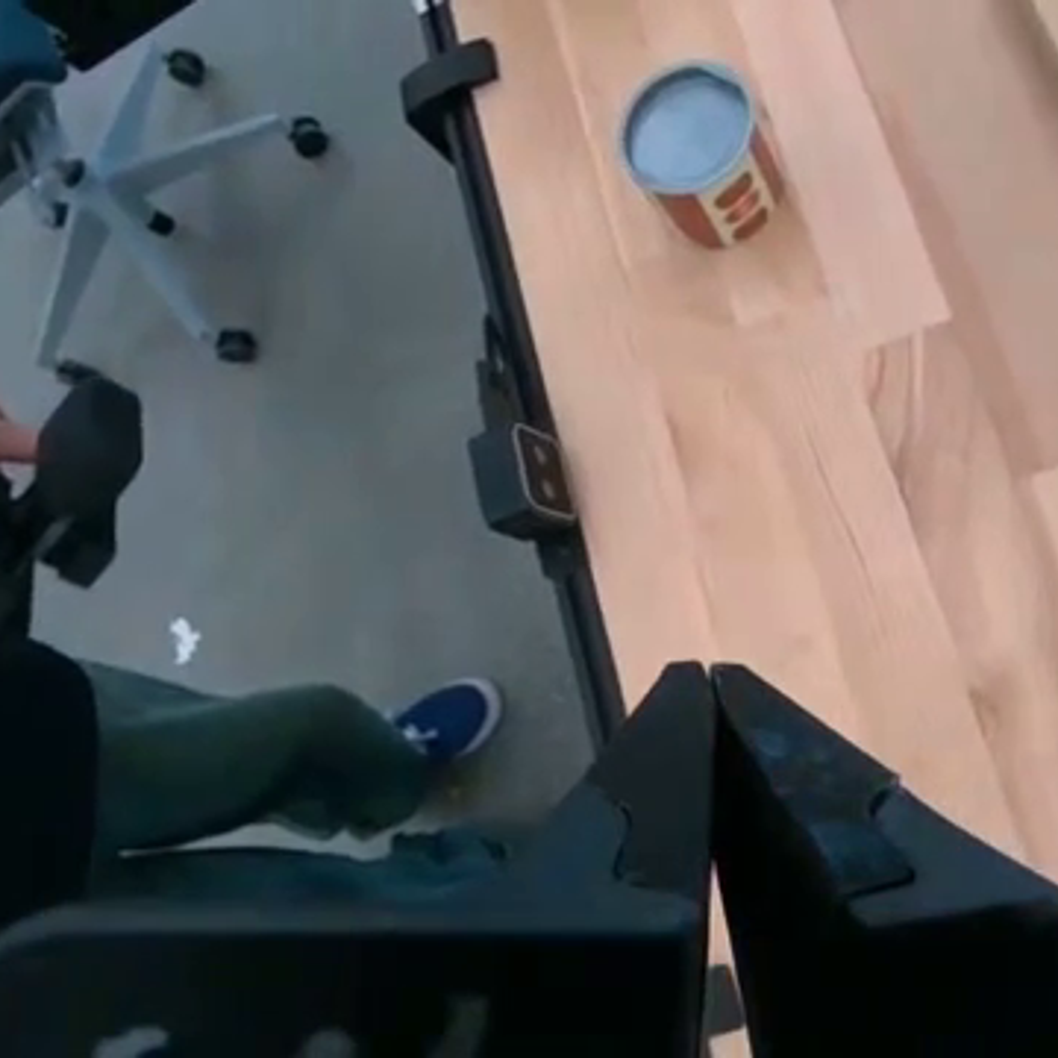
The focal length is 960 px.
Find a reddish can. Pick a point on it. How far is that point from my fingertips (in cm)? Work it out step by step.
Where the fingertips would meet: at (714, 699), depth ≈ 10.9 cm
Reddish can: at (700, 160), depth ≈ 41.9 cm
Ahead = object depth − fingertip depth = 41.9 − 10.9 = 31.0 cm
Right of the fingertips ≈ 2.4 cm
Down from the fingertips ≈ -18.4 cm
Distance = √(ahead² + right² + down²) = √(31.0² + 2.4² + (-18.4)²) = 36.1 cm
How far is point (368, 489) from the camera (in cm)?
153.0
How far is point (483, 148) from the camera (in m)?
0.531
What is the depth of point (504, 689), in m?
1.389
